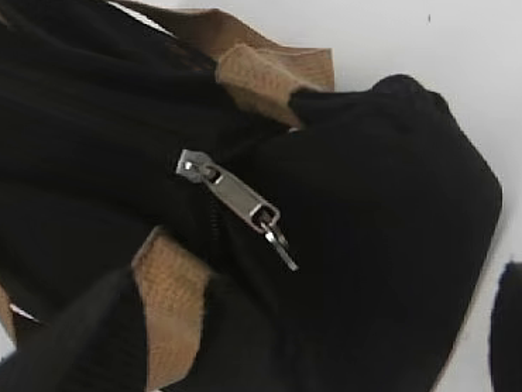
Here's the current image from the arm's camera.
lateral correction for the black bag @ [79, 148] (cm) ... left: 7.0
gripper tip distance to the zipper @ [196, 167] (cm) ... 9.1
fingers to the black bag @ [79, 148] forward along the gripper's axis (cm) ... 9.6
